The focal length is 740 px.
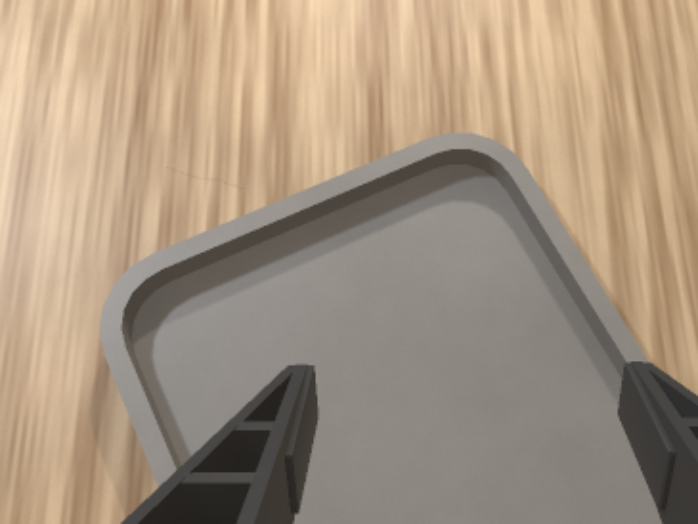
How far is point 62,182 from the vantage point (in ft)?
0.95

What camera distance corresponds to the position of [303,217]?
0.891 ft

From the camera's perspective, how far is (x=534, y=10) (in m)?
0.32

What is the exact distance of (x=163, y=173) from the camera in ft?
0.95

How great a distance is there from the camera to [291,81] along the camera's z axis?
1.002 feet

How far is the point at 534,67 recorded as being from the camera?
30.6 centimetres

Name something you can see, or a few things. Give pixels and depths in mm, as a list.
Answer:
- tray [436, 479]: 238 mm

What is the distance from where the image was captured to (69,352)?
263 millimetres

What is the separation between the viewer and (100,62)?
0.31 metres

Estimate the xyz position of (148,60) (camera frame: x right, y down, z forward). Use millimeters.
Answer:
(-78, -79, 311)
